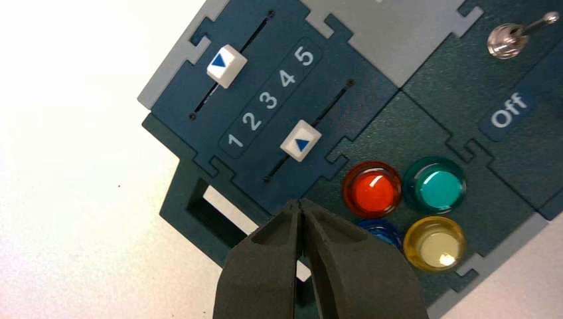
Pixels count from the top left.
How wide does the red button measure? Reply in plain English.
I'd put it at 1.2 inches.
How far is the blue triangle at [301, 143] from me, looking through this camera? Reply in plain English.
Estimated at 5.9 inches.
